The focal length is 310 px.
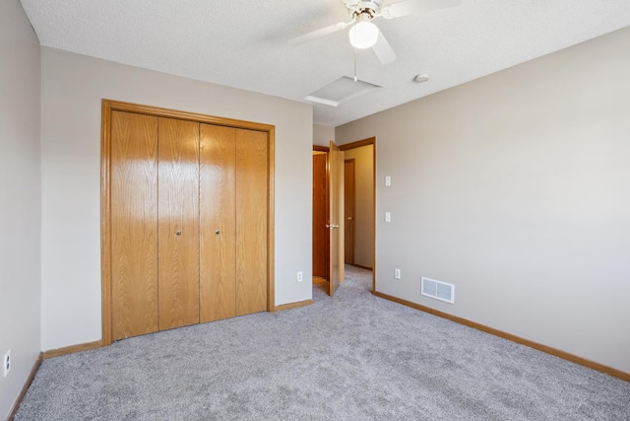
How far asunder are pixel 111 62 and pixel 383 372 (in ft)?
10.8

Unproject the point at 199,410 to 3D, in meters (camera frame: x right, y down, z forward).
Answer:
(-0.67, 1.16, 1.77)

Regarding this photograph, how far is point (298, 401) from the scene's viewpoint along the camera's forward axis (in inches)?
72.9

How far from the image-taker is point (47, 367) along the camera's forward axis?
221 centimetres

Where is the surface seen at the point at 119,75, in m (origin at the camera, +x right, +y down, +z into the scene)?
(-1.68, -1.16, 2.62)

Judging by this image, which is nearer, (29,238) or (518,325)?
(29,238)

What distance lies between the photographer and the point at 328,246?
4.21 meters

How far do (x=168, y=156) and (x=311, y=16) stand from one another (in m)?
1.79

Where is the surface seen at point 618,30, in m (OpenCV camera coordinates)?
(2.13, -1.27, 2.14)

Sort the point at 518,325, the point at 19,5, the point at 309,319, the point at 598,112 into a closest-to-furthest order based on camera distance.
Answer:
1. the point at 19,5
2. the point at 598,112
3. the point at 518,325
4. the point at 309,319

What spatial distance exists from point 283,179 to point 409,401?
96.4 inches

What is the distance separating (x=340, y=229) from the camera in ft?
15.4

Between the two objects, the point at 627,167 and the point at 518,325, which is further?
the point at 518,325

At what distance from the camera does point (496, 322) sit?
9.28 ft

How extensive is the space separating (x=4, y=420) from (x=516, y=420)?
2742mm

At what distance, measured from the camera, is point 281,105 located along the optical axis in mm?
3508

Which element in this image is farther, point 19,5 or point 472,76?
point 472,76

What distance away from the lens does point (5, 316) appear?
63.8 inches

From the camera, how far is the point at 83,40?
2.28 metres

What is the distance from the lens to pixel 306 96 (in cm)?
346

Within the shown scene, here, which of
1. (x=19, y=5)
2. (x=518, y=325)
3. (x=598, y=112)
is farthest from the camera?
(x=518, y=325)

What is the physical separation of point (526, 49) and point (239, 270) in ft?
10.7

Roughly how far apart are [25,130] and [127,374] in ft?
5.77
